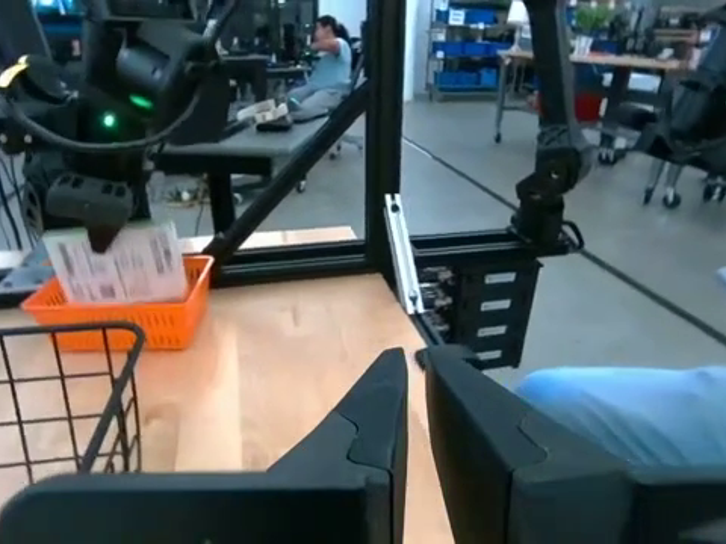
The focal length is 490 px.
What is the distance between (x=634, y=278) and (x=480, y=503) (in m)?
3.030

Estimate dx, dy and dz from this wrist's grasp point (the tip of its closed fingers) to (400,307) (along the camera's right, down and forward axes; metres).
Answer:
(0.032, 0.021, 0.463)

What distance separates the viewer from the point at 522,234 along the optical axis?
723 millimetres

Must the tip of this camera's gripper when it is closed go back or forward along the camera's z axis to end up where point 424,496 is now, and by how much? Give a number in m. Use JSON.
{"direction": "forward", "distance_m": 0.221}

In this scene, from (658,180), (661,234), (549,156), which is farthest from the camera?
(658,180)

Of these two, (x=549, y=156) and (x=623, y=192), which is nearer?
(x=549, y=156)

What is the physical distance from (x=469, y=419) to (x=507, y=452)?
0.012 m

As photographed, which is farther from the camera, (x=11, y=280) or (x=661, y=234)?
(x=661, y=234)

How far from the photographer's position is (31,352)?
1.572 feet

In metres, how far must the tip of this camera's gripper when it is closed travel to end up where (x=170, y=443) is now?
0.325

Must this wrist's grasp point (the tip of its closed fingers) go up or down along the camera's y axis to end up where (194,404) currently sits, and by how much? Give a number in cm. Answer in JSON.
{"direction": "down", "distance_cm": 9.2}

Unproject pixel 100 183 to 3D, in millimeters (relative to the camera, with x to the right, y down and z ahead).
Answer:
(-205, -69, 383)

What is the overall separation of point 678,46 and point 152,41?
4.471 m

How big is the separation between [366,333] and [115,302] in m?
0.253

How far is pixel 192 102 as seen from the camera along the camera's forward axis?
36.3 cm

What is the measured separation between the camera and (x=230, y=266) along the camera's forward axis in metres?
0.625

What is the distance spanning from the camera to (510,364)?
762 mm

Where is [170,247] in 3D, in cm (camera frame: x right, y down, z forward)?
(-18.5, -2.4, 47.1)

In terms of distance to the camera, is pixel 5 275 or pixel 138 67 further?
pixel 5 275

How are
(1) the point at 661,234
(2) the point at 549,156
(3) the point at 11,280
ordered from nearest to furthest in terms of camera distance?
(3) the point at 11,280
(2) the point at 549,156
(1) the point at 661,234

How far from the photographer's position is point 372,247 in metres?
0.641

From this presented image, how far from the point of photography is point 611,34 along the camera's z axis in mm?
3996

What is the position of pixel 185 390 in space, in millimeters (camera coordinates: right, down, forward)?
(-156, 104, 429)

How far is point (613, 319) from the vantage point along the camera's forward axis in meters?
2.341

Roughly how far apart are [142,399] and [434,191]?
3.687 metres

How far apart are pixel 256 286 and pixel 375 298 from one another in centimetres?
15.2

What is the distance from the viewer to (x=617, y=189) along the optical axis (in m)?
4.284
